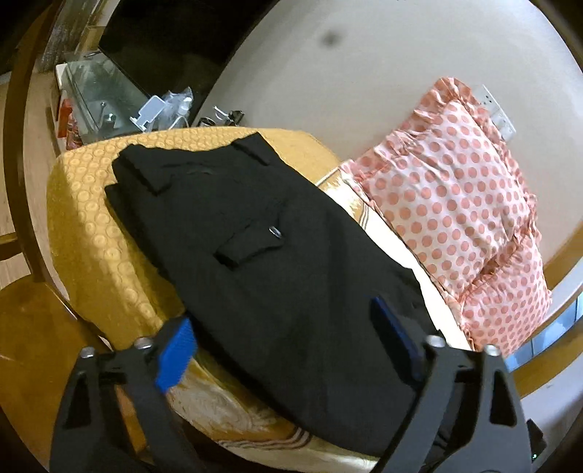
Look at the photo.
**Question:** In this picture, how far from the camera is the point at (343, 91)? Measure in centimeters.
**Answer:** 51.6 cm

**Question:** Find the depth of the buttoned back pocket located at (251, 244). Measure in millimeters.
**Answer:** 141 mm

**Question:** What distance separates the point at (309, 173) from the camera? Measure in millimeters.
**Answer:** 360 mm

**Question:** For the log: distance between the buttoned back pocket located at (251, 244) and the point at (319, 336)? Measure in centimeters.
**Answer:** 7.5 cm

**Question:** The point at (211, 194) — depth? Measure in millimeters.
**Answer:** 146 mm

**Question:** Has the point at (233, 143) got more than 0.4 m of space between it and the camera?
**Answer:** no

